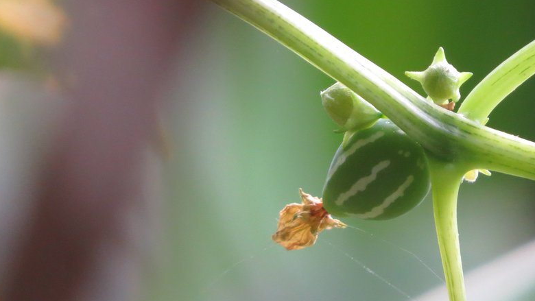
* **camera depth of the young green bud at pixel <440, 81>:** 111 millimeters
* **the curved green stem at pixel <432, 116> camera depth:** 111 millimeters
* **camera depth of the green striped fruit at pixel <376, 174>:** 113 millimeters
